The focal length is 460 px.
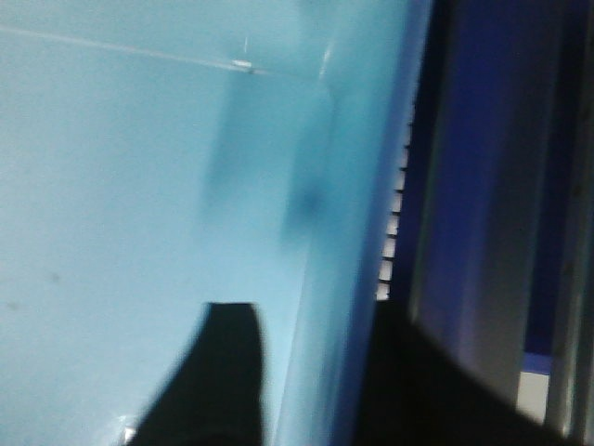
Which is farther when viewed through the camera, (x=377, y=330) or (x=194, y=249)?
(x=194, y=249)

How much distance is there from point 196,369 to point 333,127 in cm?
15.5

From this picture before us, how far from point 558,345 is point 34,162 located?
0.803 feet

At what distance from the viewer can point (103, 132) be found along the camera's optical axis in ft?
0.62

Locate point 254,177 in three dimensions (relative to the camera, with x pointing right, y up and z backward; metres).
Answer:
(-0.020, 0.014, -0.218)

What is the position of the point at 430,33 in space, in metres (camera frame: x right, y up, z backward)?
(0.063, 0.082, -0.217)

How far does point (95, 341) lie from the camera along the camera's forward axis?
0.620 ft

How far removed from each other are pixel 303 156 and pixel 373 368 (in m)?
0.15

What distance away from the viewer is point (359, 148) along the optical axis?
160mm

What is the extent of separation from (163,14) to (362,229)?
0.13 m

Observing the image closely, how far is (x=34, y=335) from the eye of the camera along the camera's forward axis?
186 millimetres

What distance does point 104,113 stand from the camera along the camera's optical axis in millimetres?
191

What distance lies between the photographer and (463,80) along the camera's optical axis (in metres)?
0.20

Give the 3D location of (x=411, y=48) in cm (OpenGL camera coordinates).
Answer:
(2.5, 3.4, -9.9)

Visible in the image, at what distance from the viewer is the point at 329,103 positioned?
22.0 centimetres

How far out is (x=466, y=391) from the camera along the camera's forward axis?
0.08 meters

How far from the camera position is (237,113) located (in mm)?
211

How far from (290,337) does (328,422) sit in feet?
0.45

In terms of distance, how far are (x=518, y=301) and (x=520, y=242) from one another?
0.96 inches

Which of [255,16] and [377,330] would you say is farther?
[255,16]

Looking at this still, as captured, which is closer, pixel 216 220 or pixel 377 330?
pixel 377 330
